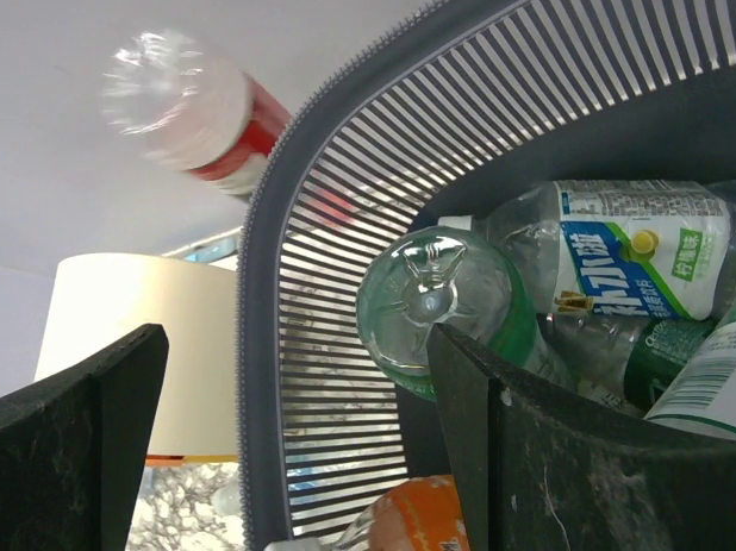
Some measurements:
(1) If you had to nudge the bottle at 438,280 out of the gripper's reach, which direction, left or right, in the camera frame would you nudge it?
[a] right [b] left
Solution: a
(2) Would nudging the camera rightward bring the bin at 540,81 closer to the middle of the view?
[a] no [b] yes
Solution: b
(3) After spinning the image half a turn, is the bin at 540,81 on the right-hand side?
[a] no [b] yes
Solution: a
